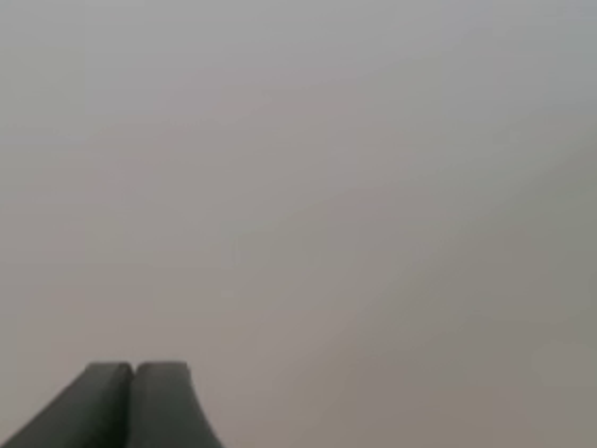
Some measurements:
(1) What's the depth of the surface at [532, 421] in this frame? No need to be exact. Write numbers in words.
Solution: five hundred eighty-five millimetres
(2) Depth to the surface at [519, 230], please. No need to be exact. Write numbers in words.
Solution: five hundred forty-seven millimetres
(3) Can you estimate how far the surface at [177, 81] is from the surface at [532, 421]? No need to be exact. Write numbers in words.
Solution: three hundred thirty-six millimetres
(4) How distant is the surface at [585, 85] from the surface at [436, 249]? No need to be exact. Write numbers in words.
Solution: one hundred thirty-six millimetres
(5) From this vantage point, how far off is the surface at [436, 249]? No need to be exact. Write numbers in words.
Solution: five hundred forty-four millimetres
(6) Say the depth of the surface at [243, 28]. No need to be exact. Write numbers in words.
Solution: four hundred eighty-four millimetres
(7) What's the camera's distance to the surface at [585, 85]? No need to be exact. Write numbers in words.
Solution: five hundred twenty-four millimetres
